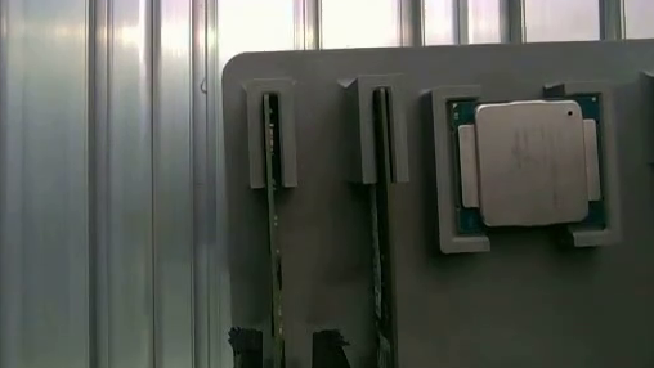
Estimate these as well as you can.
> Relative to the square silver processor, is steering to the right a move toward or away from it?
toward
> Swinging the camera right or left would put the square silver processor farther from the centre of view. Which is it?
left
